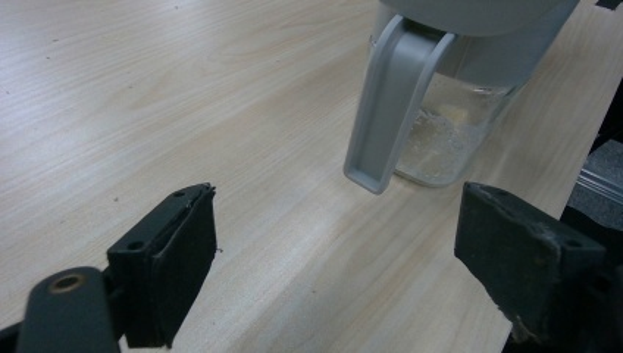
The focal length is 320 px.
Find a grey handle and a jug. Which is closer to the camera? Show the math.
Grey handle: at (409, 50), depth ~ 11.3 cm
Jug: at (429, 131), depth ~ 15.6 cm
Depths: 11.3 < 15.6
Closer to the camera: grey handle
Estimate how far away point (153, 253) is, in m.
0.064
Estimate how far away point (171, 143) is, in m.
0.188
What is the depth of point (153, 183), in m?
0.168
